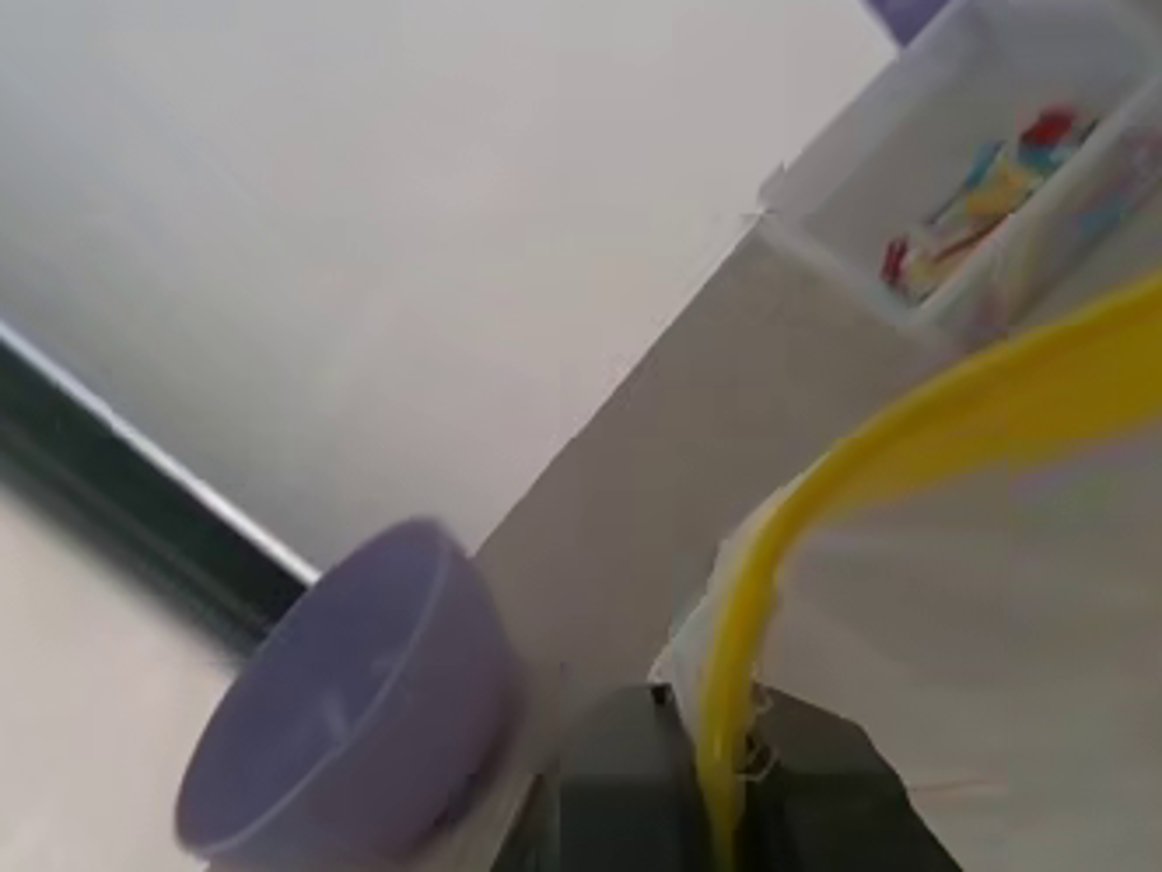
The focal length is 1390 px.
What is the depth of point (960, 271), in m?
0.388
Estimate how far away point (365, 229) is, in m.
0.791
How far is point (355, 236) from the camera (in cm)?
79.2
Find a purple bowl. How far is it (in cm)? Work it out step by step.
Position in the image: (358, 744)
Opposite edges: (245, 871), (484, 579)
Size in the image = sqrt((484 - 245)**2 + (871 - 579)**2) = 377 px
Actual size ~ 12.7 cm
Depth = focal length * actual size / size in the image = 1390 * 12.7 / 377 = 46.8 cm
